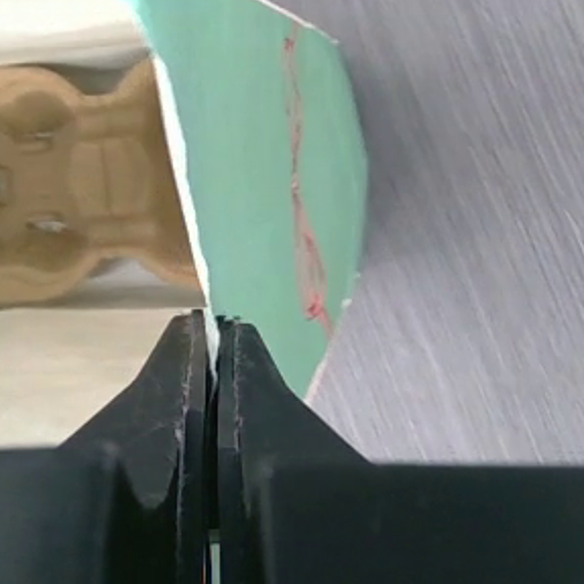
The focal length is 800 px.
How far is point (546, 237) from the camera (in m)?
0.368
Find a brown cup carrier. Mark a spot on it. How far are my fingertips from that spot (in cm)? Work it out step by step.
Where the fingertips would meet: at (218, 337), depth ≈ 14.9 cm
Brown cup carrier: at (33, 182), depth ≈ 36.6 cm
Forward = object depth - fingertip depth = 36.6 - 14.9 = 21.7 cm
Right of the fingertips ≈ -8.9 cm
Down from the fingertips ≈ -4.5 cm
Straight-line distance = √(forward² + right² + down²) = √(21.7² + (-8.9)² + (-4.5)²) = 23.9 cm
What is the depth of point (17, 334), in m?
0.340
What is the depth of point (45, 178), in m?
0.364
